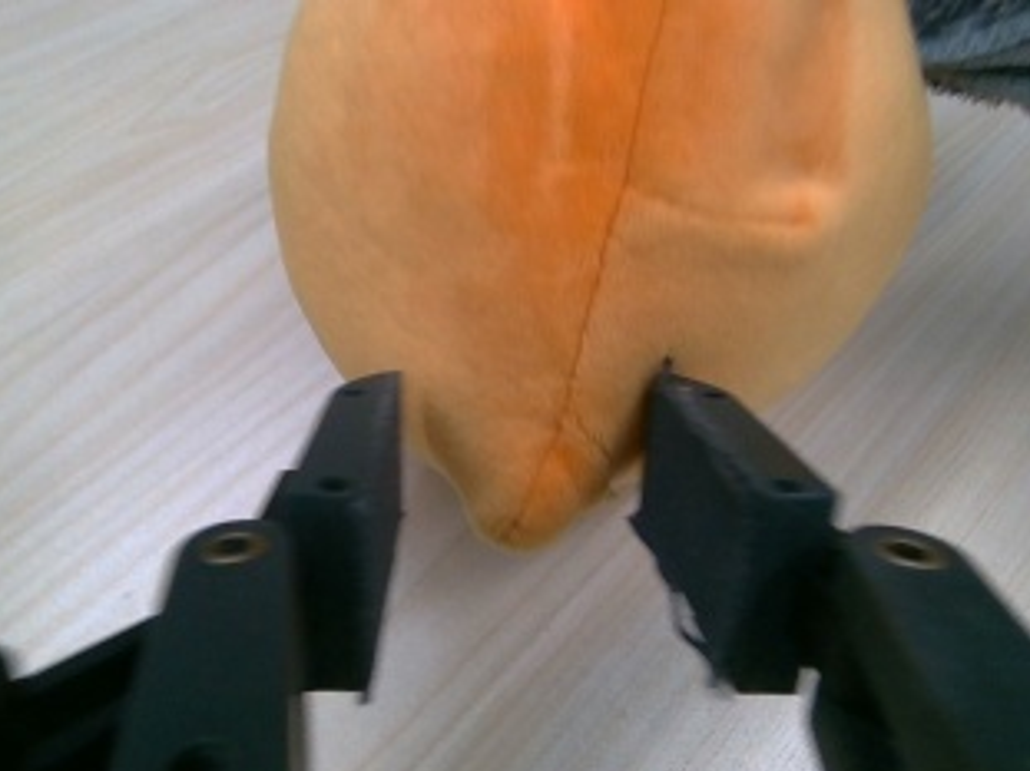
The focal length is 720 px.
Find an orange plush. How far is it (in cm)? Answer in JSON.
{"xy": [601, 183], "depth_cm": 10.2}
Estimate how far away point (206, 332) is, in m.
0.197
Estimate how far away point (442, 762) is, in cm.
14.2
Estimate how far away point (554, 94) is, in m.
0.098
